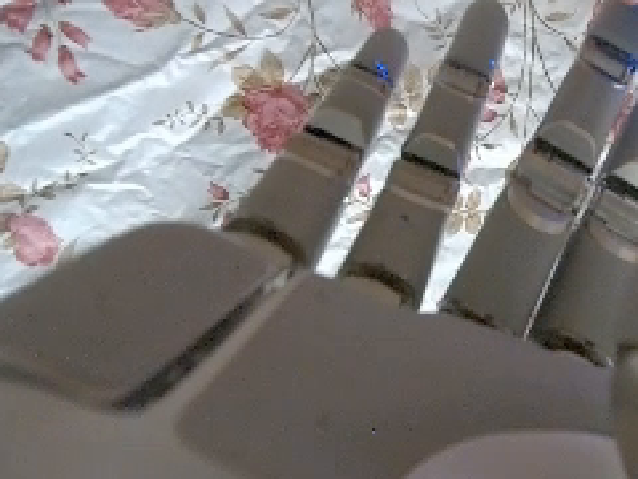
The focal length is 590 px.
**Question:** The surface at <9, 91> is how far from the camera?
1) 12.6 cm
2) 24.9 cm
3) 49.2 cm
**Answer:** 3) 49.2 cm

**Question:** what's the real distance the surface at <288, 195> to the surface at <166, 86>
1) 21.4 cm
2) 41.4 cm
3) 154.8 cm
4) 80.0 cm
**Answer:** 2) 41.4 cm

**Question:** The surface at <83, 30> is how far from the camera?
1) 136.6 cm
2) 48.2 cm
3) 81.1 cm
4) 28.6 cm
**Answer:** 2) 48.2 cm

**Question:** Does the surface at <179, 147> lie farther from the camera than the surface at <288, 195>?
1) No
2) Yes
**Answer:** 2) Yes

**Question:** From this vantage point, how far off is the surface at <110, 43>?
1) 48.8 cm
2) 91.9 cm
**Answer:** 1) 48.8 cm

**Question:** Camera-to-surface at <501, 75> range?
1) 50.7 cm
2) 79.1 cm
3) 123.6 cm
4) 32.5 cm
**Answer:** 1) 50.7 cm

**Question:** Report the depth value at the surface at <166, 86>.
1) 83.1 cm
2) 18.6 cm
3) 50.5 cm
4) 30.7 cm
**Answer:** 3) 50.5 cm

